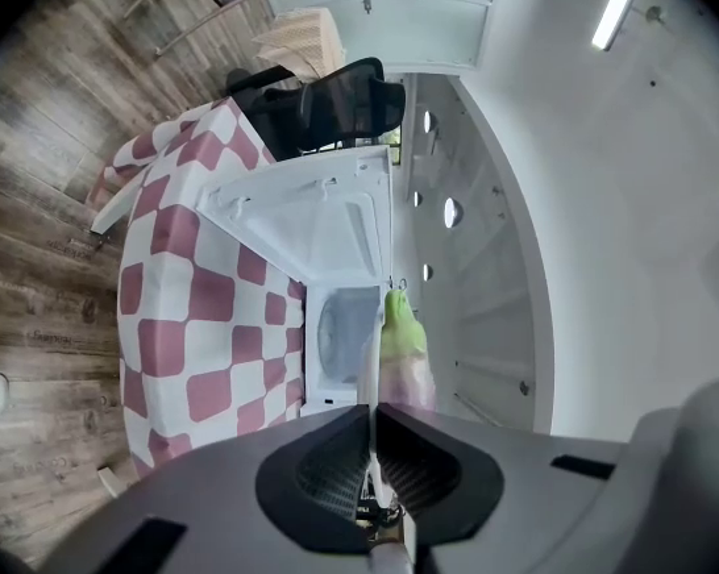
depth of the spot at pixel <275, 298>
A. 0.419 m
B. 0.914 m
A.
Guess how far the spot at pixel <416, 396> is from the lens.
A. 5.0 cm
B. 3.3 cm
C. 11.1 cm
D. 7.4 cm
C.
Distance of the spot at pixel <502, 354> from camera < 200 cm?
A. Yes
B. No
B.
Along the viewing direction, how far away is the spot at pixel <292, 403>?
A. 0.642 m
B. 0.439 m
B.
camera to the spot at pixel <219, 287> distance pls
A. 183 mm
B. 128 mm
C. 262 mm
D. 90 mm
C.
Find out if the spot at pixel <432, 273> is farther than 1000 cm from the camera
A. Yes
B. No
B.
